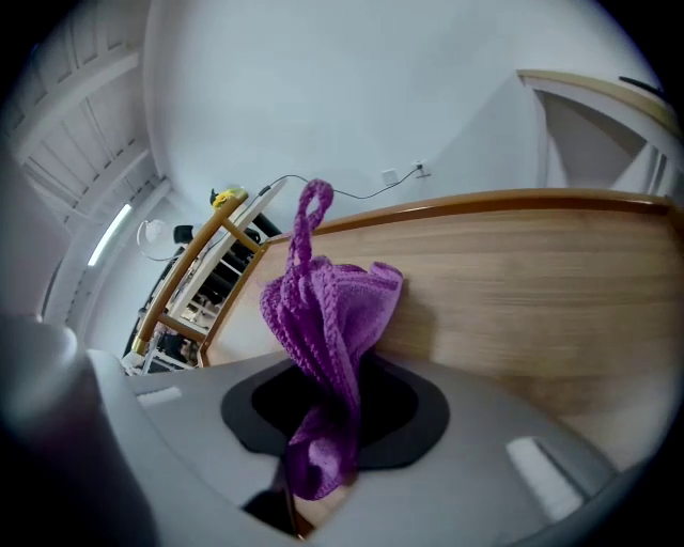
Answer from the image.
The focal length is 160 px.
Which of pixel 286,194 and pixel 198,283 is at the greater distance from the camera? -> pixel 286,194
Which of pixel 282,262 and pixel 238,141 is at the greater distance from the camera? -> pixel 238,141
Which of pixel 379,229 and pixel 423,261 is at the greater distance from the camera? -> pixel 379,229
